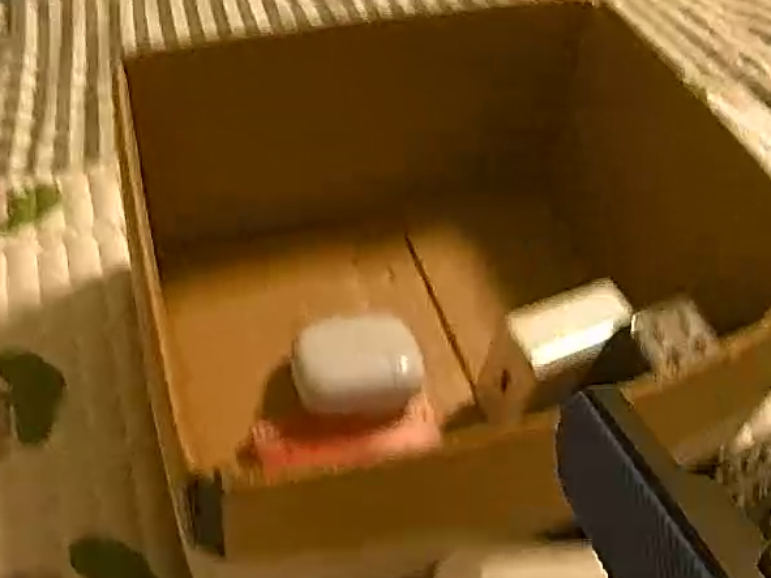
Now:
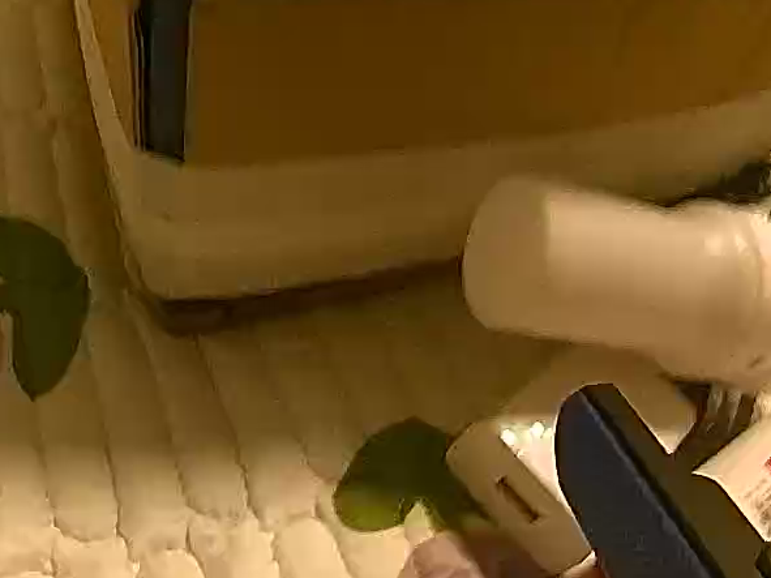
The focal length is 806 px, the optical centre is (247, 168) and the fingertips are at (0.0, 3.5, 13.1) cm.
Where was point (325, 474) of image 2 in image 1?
out of view
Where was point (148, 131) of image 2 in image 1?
[198, 535]
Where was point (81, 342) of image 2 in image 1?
out of view
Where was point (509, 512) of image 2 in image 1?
out of view
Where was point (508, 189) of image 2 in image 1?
[462, 552]
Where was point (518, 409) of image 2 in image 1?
out of view
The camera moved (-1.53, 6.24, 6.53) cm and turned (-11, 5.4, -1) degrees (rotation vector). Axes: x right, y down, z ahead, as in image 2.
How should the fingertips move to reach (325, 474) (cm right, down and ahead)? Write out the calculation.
Match in image 1: out of view, so can't triangulate
Depth by eye ≈ 16.4 cm
Right of the camera ≈ 1.7 cm
Down from the camera ≈ 6.6 cm
From the fingertips = (right, down, depth) - fingertips = (1.7, 6.6, 16.4) - (0.0, 3.5, 13.1) = (1.7, 3.1, 3.3) cm
Would closing now pinch that exact spot? no
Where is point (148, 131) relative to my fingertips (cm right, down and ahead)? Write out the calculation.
Match in image 1: (198, 535)
Lens distortion: too large to triangulate
Depth by eye ≈ 13.7 cm
Right of the camera = (x - centre x) × depth / focal length = (148 - 247) × 13.7 / 806 = -1.7 cm
Down from the camera = (y - centre y) × depth / focal length = (131 - 168) × 13.7 / 806 = -0.6 cm
From the fingertips = (right, down, depth) - fingertips = (-1.7, -0.6, 13.7) - (0.0, 3.5, 13.1) = (-1.7, -4.1, 0.6) cm
Would closing now pinch that exact spot? no
